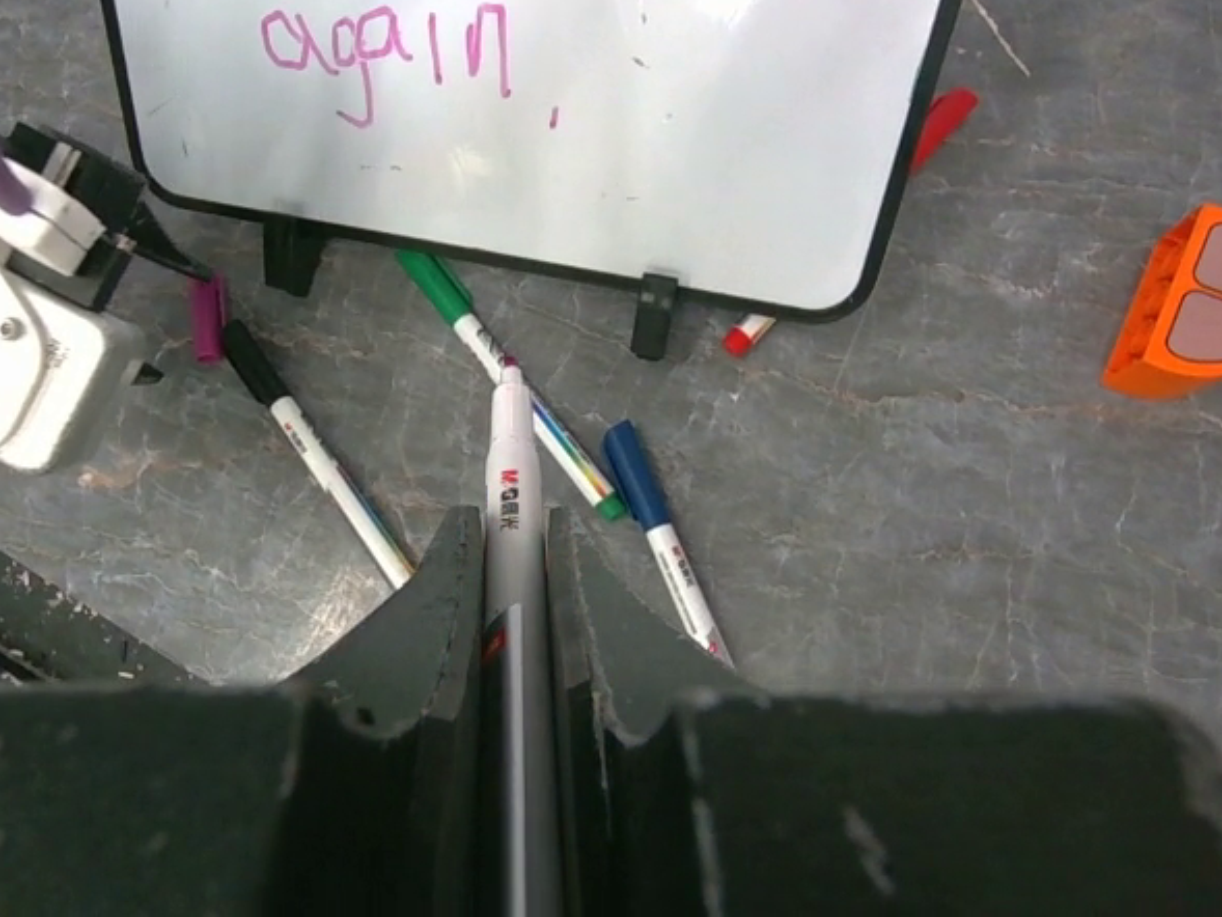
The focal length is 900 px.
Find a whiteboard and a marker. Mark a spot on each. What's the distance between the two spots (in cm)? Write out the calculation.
Whiteboard: at (611, 98), depth ≈ 30.1 cm
Marker: at (245, 355), depth ≈ 36.7 cm
Offset in the image plane ≈ 16.5 cm
Depth offset = 36.7 − 30.1 = 6.6 cm
Straight-line distance = √(offset in the image plane² + depth offset²) = √(16.5² + 6.6²) = 17.8 cm
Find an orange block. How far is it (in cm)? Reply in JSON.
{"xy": [1216, 299], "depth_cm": 29.8}
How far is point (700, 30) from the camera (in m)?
0.281
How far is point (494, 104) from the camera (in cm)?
31.4
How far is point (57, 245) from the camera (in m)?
0.198
